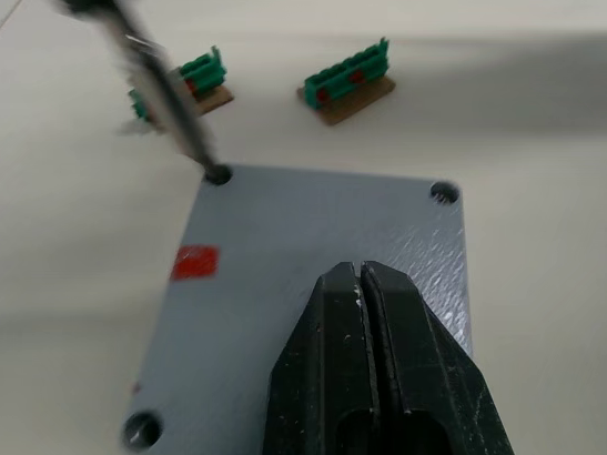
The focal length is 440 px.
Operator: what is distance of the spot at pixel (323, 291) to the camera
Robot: 88 mm from the camera.
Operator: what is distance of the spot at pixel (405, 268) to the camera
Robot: 102 mm from the camera.
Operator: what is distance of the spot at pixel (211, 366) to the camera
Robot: 90 mm from the camera.
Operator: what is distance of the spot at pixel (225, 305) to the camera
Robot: 98 mm from the camera.
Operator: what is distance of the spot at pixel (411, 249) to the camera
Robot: 106 mm from the camera.
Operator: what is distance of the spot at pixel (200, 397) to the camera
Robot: 87 mm from the camera.
